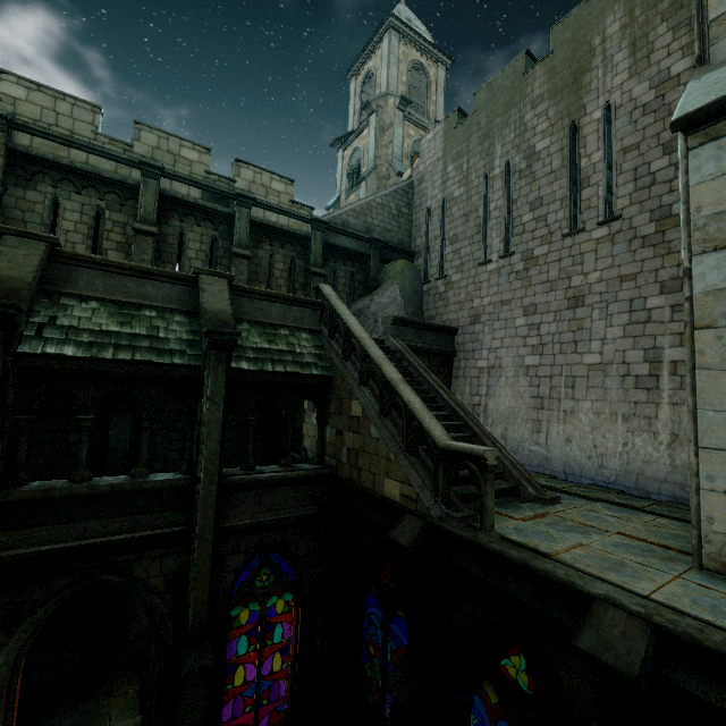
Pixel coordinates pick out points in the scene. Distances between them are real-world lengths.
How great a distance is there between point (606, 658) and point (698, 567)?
7.37 feet

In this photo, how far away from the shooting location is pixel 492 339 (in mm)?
12570

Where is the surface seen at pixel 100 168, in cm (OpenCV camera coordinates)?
(-768, -569, 1061)

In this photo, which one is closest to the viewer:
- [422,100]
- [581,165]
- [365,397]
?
[365,397]

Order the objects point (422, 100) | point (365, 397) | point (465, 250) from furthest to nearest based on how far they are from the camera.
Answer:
point (422, 100) → point (465, 250) → point (365, 397)

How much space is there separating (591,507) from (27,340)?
11.1m

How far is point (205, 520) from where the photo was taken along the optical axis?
747 cm

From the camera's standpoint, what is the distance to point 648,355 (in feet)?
28.5

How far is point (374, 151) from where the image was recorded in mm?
22078

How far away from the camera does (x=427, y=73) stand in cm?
2478

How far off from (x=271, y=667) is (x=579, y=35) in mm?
22746

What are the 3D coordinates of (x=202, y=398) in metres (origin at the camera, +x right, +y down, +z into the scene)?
(-3.62, 0.81, 8.18)

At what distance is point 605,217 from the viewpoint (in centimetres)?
1018

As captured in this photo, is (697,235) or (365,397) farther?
(365,397)

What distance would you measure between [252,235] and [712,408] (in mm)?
13133

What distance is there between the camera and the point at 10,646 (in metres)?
6.03

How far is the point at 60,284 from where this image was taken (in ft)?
25.1

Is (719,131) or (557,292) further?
(557,292)

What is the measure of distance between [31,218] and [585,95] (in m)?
16.3

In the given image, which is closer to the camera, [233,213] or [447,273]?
[233,213]

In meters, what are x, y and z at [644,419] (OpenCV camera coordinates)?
(6.59, 1.31, 8.48)

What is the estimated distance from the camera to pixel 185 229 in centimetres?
1198

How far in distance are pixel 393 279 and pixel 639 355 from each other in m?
8.79
